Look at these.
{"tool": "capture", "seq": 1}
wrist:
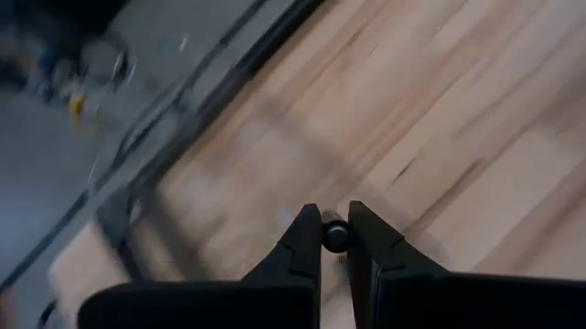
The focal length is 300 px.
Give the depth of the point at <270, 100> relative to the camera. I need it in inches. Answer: 13.2
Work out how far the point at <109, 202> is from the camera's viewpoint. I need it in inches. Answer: 13.6
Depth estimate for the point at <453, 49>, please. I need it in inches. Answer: 11.1
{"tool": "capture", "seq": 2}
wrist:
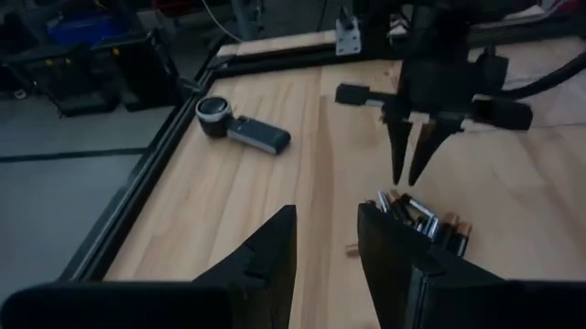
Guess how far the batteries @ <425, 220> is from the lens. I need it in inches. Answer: 12.7
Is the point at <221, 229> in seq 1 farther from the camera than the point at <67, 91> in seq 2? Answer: No
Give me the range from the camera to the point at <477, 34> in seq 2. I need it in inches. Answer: 22.6
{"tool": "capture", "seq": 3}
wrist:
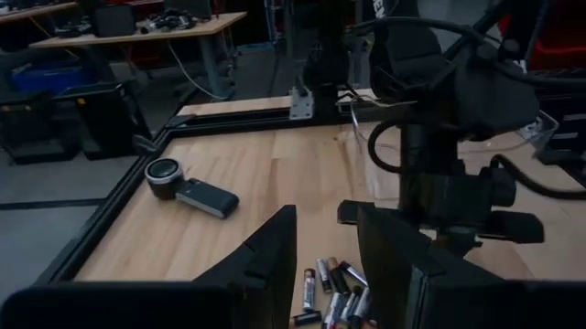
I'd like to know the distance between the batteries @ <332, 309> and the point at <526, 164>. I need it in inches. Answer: 16.1
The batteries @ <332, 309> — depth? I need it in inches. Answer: 12.3
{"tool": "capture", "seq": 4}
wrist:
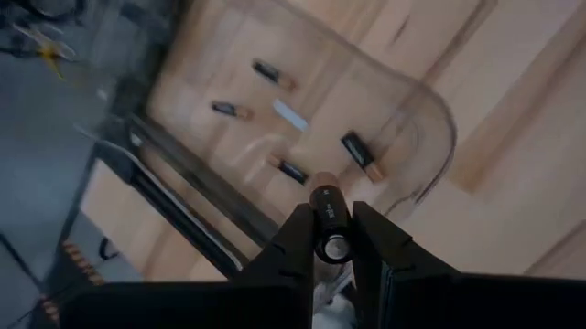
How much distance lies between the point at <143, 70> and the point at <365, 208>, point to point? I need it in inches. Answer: 12.3
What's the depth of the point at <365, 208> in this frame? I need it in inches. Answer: 3.8
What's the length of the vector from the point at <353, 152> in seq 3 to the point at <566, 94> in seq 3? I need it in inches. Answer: 18.0
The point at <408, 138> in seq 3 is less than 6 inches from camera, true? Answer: No
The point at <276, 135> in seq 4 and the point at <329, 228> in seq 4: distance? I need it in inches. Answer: 8.0
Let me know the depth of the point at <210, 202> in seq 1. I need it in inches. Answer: 12.9
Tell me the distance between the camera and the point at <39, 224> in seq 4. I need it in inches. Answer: 73.2
